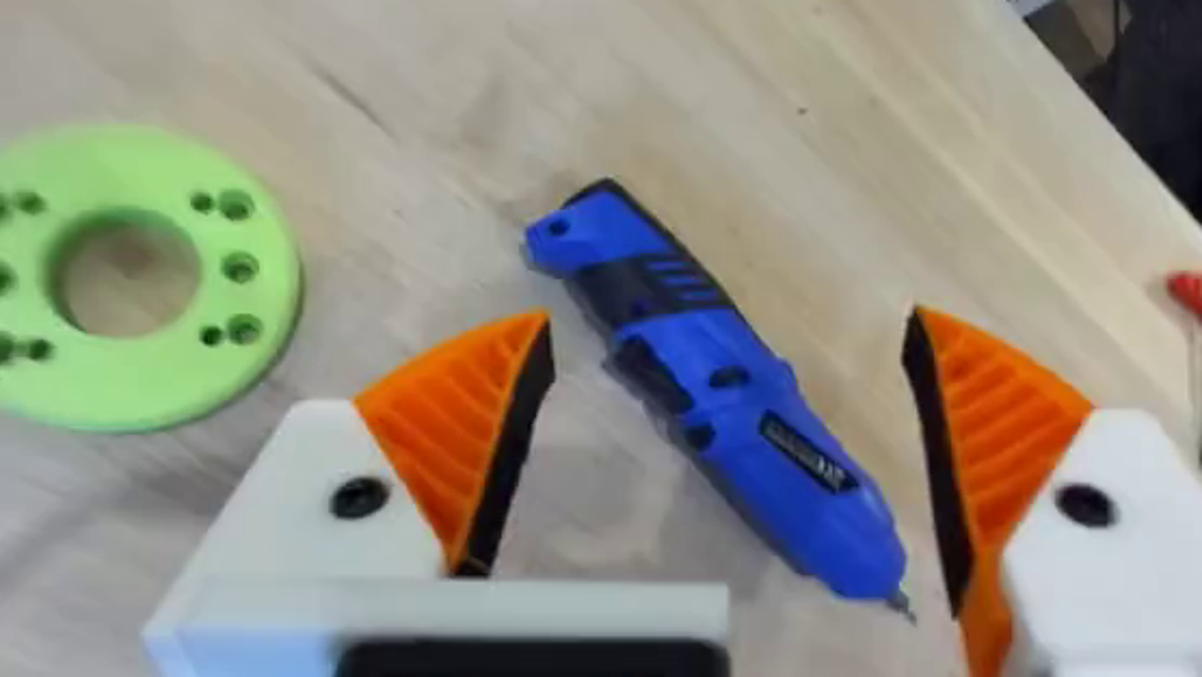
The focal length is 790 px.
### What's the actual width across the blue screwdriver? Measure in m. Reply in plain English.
Approximately 0.053 m.

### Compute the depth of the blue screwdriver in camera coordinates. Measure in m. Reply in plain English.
I'd say 0.294 m.

